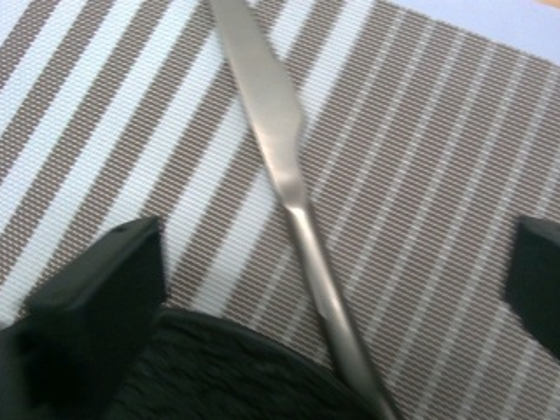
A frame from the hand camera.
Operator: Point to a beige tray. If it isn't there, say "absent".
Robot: absent
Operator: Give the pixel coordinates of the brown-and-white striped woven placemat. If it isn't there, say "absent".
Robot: (471, 165)
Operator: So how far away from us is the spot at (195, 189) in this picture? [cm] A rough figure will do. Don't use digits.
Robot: Fifteen centimetres
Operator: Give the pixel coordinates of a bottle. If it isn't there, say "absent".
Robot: absent
